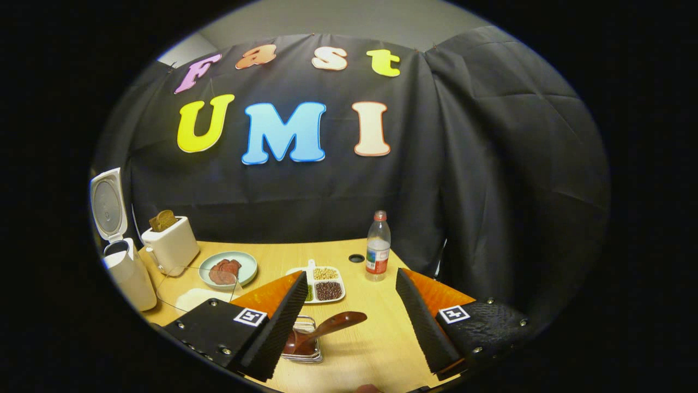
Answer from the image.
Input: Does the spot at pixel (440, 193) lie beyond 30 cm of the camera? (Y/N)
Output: Y
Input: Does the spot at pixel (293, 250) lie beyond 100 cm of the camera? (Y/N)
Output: N
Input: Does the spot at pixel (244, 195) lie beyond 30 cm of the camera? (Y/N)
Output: Y
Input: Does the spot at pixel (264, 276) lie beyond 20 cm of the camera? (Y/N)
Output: Y
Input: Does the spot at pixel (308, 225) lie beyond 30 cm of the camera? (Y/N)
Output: Y
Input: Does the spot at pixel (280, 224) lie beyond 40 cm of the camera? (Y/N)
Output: Y
